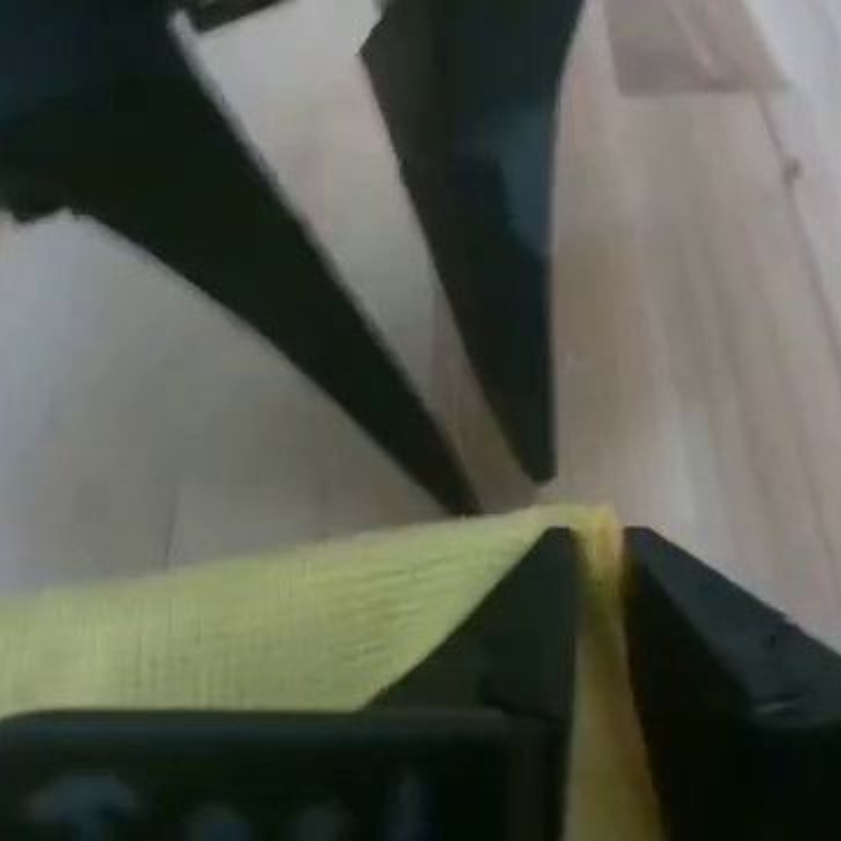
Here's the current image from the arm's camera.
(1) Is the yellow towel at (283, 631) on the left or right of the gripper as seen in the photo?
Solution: Left
